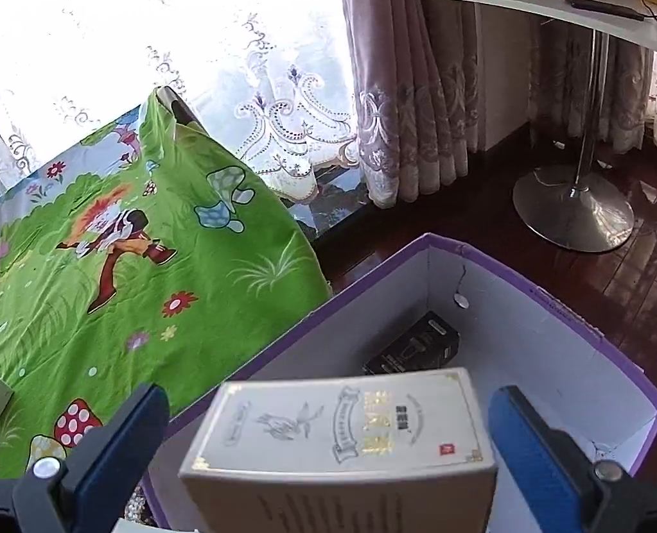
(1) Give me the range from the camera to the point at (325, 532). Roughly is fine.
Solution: 89mm
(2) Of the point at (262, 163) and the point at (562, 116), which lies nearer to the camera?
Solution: the point at (262, 163)
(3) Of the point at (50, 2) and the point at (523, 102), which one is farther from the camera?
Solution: the point at (523, 102)
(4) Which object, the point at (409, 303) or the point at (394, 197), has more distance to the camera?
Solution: the point at (394, 197)
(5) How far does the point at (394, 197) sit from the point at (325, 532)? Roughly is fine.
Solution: 1081mm
